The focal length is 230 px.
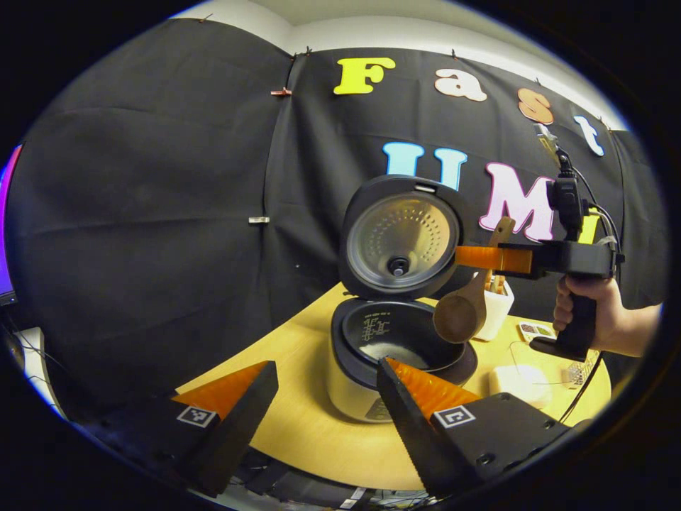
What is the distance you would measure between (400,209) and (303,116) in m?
0.888

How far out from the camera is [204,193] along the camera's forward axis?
660 mm

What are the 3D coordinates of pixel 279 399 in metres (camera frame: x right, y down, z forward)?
(-0.101, 0.279, 0.302)

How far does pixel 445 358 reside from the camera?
0.330 meters

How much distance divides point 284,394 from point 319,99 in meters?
1.248

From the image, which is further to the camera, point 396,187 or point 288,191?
point 288,191

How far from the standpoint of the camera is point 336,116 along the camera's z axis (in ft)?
2.803

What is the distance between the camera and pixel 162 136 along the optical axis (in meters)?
0.435

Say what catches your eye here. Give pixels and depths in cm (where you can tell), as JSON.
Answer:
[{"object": "spoon", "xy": [462, 312]}, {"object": "open cooker", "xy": [395, 348], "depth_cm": 42.8}, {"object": "desk", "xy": [299, 426], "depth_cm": 25.2}]

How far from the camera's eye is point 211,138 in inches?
24.03

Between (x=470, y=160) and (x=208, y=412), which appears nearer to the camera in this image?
(x=208, y=412)

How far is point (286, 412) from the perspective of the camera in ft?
0.907

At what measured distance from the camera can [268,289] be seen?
1.007 metres

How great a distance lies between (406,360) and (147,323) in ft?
2.493

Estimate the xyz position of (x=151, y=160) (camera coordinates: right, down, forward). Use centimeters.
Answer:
(-55.3, -32.8, 43.6)

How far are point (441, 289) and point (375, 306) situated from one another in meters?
0.544

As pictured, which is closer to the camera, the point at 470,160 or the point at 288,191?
the point at 470,160

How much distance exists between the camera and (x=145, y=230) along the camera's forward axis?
1.581ft
